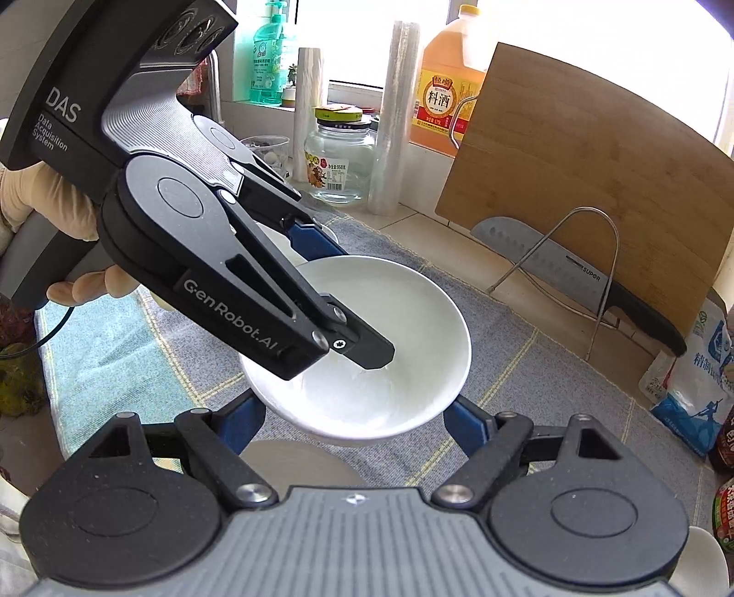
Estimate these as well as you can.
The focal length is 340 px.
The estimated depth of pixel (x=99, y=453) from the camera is 2.5 in.
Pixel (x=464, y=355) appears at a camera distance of 5.6 in.
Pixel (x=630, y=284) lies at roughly 11.4 in from the camera.
